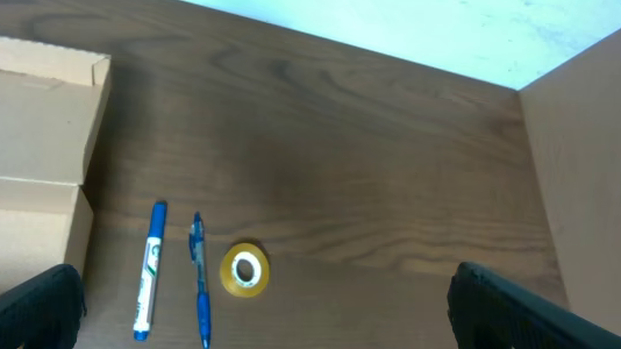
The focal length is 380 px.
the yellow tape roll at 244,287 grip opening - 5.5 centimetres
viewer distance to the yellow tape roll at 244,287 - 41.4 centimetres
